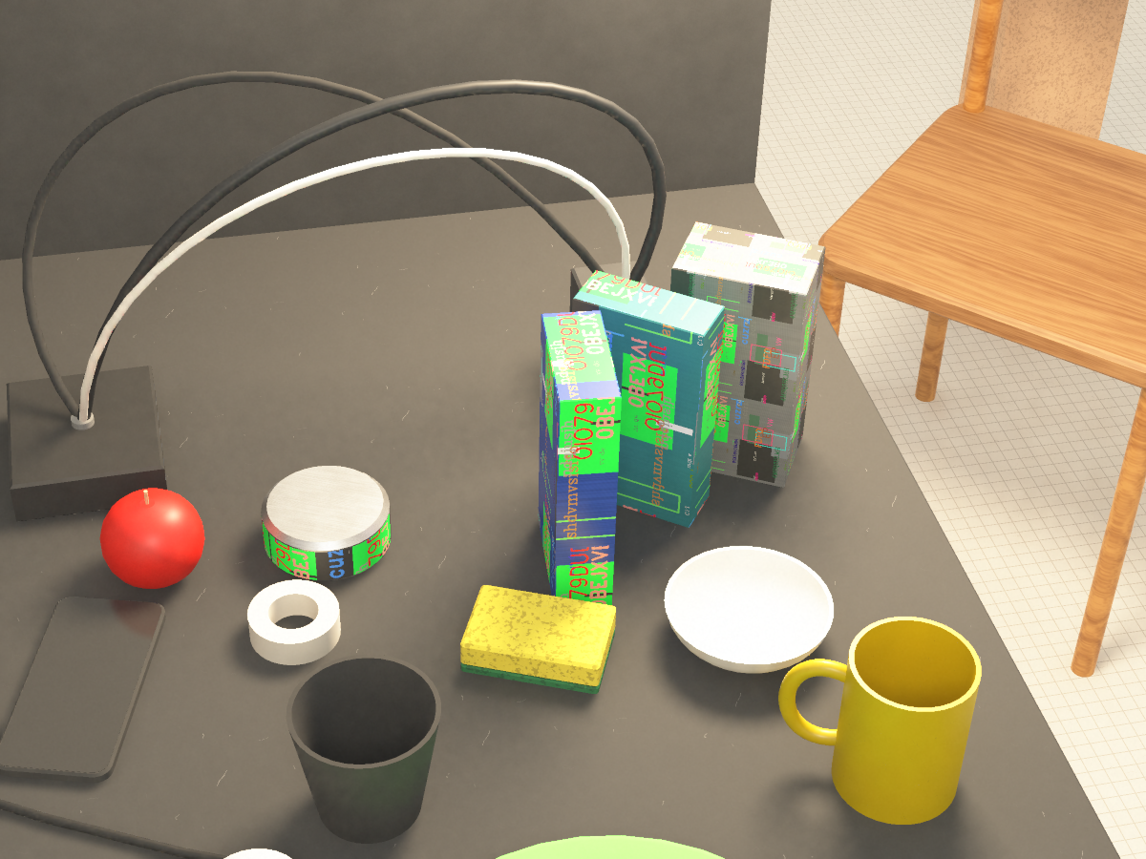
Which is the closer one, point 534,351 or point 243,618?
point 243,618

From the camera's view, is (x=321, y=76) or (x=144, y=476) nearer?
(x=144, y=476)

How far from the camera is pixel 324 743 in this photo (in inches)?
45.90

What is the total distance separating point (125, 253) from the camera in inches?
63.26

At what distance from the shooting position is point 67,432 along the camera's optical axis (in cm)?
137.9

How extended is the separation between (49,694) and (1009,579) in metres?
1.550

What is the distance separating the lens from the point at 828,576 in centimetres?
133.1

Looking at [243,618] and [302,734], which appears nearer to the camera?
[302,734]

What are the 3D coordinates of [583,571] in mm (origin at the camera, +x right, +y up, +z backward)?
(6, -91, -1280)

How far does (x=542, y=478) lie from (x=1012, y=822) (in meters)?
0.371

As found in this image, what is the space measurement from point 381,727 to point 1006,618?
4.686 ft

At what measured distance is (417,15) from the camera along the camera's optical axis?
5.171ft

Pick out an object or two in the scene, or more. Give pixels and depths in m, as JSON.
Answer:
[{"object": "box", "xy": [578, 455], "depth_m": 1.218}, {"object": "can", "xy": [326, 523], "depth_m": 1.309}]

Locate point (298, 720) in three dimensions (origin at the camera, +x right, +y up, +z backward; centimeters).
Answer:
(-15.6, -16.5, -113.2)

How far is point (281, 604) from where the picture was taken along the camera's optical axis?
1281 millimetres

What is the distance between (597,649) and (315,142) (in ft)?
1.909

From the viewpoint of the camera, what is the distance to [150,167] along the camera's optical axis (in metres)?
1.608

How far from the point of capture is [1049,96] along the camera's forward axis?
2.730 m
